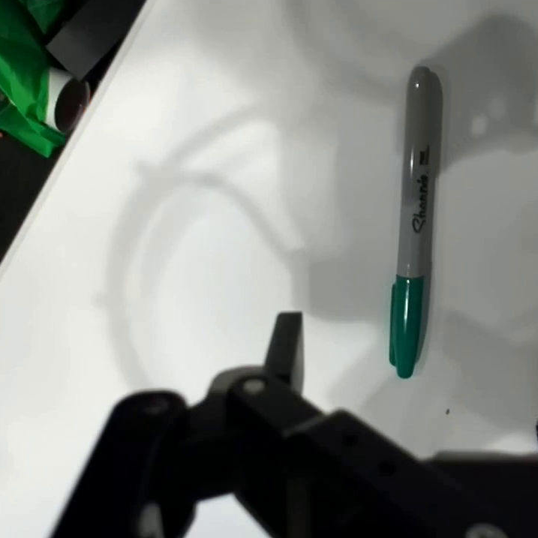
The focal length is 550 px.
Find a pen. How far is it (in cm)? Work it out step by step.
Pixel: (422, 101)
Edges: (404, 377), (427, 68)
Size in the image = sqrt((427 - 404)^2 + (377 - 68)^2) = 310 px
Real size: about 13.4 cm
Depth = focal length * real size / size in the image = 550 * 13.4 / 310 = 23.8 cm
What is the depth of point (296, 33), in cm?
21.4
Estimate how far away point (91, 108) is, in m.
0.223
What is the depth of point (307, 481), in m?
0.092
